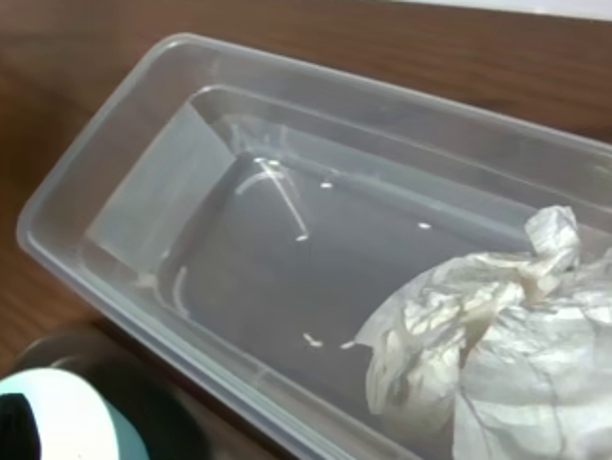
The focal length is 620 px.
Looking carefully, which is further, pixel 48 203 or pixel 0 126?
pixel 0 126

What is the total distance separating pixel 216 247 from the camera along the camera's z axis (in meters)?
0.37

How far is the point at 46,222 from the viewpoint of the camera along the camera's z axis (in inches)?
11.94

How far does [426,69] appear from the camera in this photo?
378 millimetres

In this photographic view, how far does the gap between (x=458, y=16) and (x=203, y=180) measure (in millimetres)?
192

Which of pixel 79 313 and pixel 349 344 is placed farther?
pixel 79 313

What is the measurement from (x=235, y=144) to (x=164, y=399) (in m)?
0.16

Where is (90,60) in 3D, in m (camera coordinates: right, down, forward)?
(-0.180, -0.142, 0.516)

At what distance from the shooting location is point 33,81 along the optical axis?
534 mm

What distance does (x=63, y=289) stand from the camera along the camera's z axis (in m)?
0.41

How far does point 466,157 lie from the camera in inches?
12.18

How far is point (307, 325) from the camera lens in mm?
327

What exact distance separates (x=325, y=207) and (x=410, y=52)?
0.388 feet

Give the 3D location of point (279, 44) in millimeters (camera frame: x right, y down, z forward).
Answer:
(-19, -133, 442)

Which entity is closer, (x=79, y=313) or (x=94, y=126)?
(x=94, y=126)

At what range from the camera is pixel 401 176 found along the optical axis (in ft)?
1.14

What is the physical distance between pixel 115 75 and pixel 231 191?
0.18 metres

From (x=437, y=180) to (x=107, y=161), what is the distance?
176 millimetres

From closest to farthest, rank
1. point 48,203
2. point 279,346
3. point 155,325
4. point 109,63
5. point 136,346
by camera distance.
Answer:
point 155,325 < point 48,203 < point 279,346 < point 136,346 < point 109,63

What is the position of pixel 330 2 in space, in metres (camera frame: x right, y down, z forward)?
(0.018, -0.163, 0.440)

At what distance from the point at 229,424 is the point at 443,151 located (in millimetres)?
177

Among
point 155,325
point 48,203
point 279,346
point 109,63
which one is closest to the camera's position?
point 155,325

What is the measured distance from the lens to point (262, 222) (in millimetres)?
369
